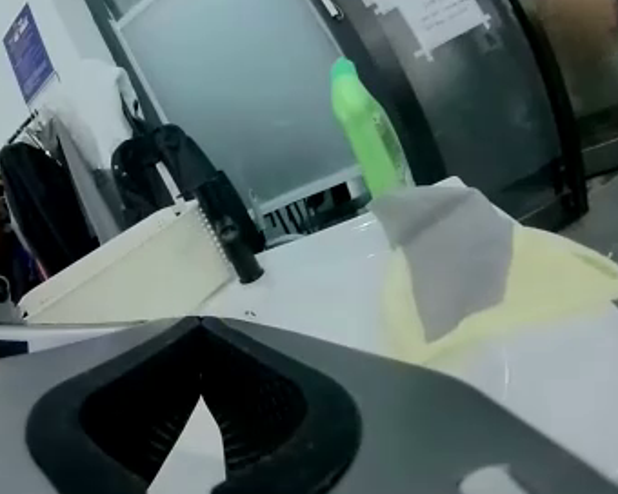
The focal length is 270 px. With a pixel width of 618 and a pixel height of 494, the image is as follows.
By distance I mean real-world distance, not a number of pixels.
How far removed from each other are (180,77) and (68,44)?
549 millimetres

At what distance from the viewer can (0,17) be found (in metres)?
0.479

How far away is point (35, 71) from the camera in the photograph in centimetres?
65.2

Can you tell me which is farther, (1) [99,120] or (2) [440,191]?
(1) [99,120]

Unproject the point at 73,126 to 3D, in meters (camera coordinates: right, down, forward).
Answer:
(-0.802, -0.406, 0.656)

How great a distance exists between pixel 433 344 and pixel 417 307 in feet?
0.138

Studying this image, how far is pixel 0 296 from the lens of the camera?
11.0cm

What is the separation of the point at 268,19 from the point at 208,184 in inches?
39.98

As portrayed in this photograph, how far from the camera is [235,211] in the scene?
2.345ft

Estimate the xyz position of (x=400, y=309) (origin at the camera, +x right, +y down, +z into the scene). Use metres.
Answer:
(0.099, 0.067, 0.316)

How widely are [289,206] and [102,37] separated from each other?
4.255 feet

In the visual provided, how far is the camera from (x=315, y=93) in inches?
42.65

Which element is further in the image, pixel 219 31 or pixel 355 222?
pixel 219 31

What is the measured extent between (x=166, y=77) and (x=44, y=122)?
25.15 inches

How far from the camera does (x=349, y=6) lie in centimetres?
86.9

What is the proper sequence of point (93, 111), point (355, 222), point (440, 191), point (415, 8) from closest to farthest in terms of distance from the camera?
point (440, 191), point (355, 222), point (93, 111), point (415, 8)

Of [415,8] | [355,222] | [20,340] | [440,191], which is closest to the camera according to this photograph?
[20,340]

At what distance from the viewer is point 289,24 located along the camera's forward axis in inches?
37.24

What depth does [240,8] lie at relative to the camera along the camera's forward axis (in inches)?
35.39

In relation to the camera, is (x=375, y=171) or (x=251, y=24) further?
(x=251, y=24)

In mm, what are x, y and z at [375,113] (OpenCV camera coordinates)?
(82, -144, 302)

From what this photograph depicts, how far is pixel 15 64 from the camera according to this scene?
619 millimetres

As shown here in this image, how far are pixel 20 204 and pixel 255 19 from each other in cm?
119.4
